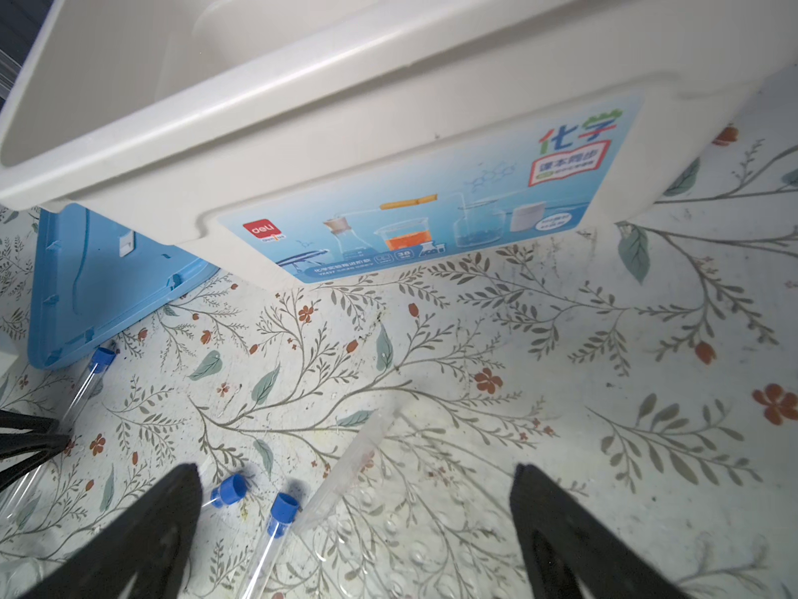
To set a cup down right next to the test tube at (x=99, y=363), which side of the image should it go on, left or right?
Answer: left
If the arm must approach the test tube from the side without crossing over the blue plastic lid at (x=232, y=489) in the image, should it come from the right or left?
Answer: left
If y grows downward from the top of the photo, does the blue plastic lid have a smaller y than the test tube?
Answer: no
